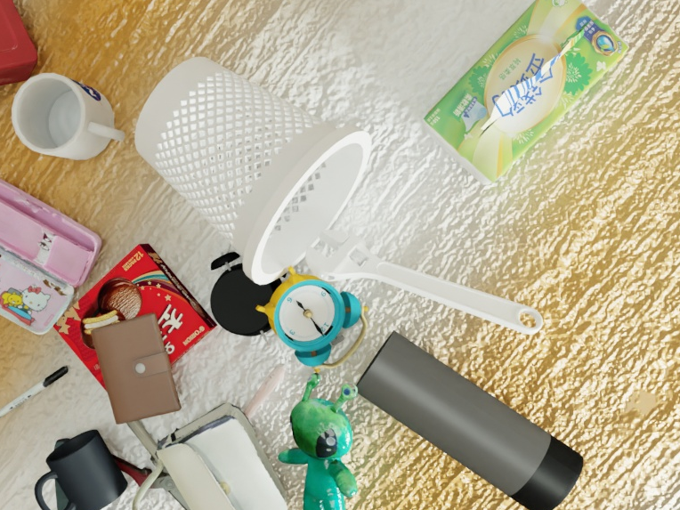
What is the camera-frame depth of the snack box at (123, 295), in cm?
100.0
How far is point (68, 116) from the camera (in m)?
0.923
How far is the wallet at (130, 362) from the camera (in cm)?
97.7
